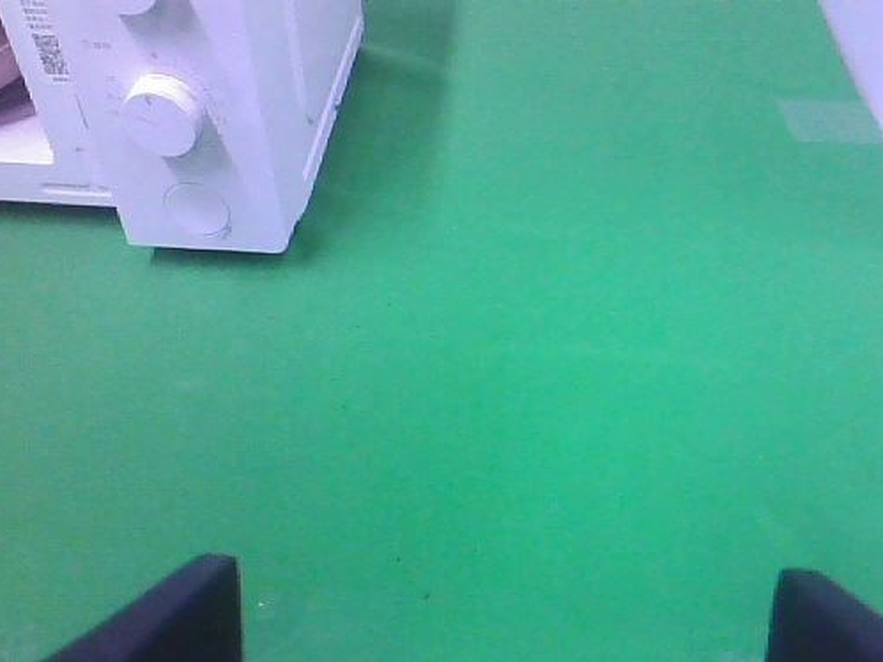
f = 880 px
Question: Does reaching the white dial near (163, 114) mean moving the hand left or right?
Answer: left

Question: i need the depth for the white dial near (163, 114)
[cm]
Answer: 43.1

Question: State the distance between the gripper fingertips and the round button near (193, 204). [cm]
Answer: 42.9

